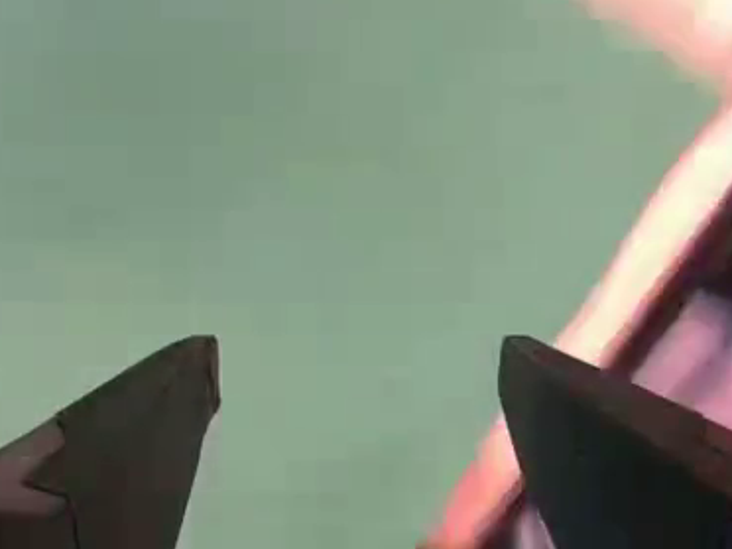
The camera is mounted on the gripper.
Q: Tell which is farther away: the surface at (634,248) or the surface at (719,8).
A: surface at (634,248)
Q: I'd like the distance from the camera to the surface at (414,449). (Unit: m)
A: 0.214
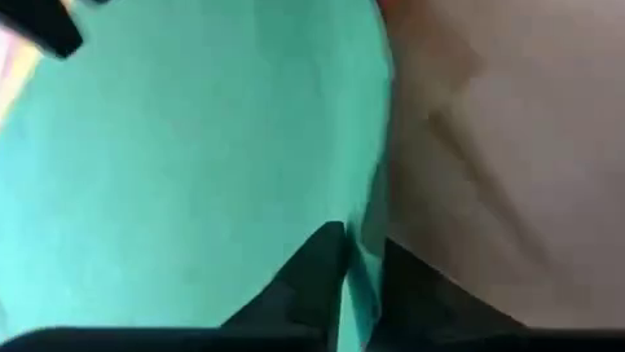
Q: Tell which is farther away: the surface at (339,126) or the surface at (375,247).
A: surface at (339,126)
Q: I'd like the distance from the camera to the surface at (190,146). (Unit: m)
A: 0.169
